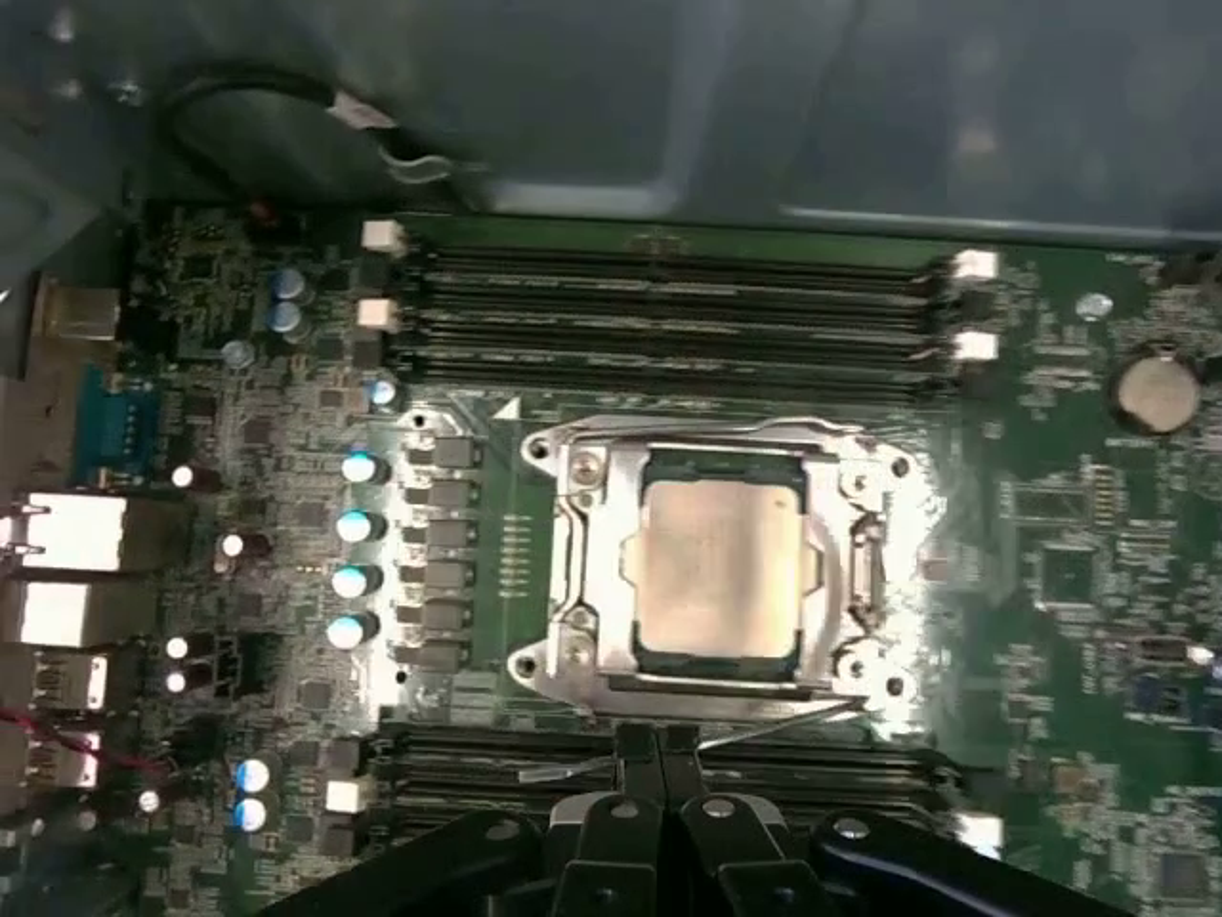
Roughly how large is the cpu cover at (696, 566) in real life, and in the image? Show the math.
True size ≈ 8.5 cm
Endpoints: (549, 562), (887, 572)
Size in the image = sqrt((887 - 549)^2 + (572 - 562)^2) = 338 px
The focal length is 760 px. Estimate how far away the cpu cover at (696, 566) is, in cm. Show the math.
Distance from the camera = focal length * true size / size in the image = 760 * 8.5 / 338 = 19.1 cm
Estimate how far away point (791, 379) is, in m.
0.198
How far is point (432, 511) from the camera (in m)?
0.195
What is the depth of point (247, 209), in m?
0.204
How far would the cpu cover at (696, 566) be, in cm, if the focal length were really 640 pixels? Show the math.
Distance from the camera = focal length * true size / size in the image = 640 * 8.5 / 338 = 16.1 cm
